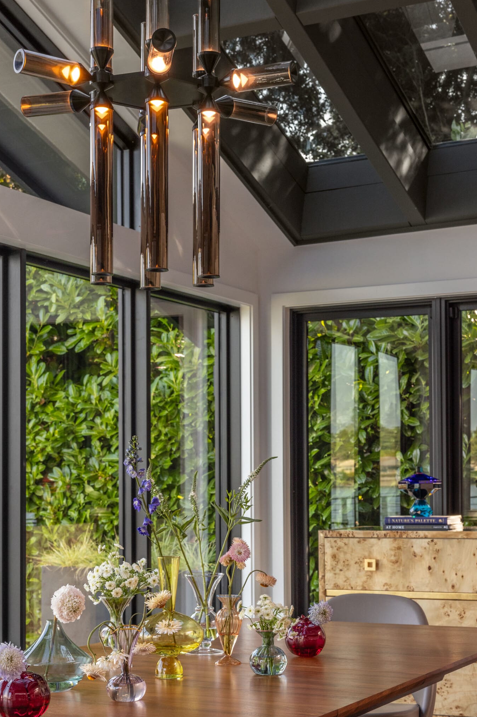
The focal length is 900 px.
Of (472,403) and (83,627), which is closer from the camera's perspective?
(83,627)

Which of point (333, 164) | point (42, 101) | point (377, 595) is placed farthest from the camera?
point (333, 164)

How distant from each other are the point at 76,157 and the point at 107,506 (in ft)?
5.20

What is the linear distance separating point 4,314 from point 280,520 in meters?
2.27

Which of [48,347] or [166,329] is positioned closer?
[48,347]

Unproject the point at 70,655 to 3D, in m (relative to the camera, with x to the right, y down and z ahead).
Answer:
(-0.39, 0.69, 2.09)

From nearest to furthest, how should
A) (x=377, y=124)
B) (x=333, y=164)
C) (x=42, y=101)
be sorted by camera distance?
(x=42, y=101) < (x=377, y=124) < (x=333, y=164)

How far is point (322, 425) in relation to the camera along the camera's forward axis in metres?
5.29

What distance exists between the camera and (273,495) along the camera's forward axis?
5.21 metres

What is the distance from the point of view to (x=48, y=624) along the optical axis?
2.09 meters

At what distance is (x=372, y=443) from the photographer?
511cm

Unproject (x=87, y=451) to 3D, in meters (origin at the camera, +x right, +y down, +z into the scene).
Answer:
(-0.67, 0.42, 4.01)

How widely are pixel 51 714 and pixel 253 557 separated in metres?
3.26

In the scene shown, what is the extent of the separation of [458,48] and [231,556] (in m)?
2.69

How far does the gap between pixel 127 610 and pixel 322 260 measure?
2.25 m

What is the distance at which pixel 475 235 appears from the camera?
15.7ft

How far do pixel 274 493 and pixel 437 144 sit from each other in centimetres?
214

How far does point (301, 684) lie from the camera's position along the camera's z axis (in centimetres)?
211

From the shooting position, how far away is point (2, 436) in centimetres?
353

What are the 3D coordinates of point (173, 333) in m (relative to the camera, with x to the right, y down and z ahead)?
(-0.34, -0.13, 4.76)

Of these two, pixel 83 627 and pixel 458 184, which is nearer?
pixel 83 627

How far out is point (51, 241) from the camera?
145 inches

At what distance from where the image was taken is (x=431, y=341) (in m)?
5.00
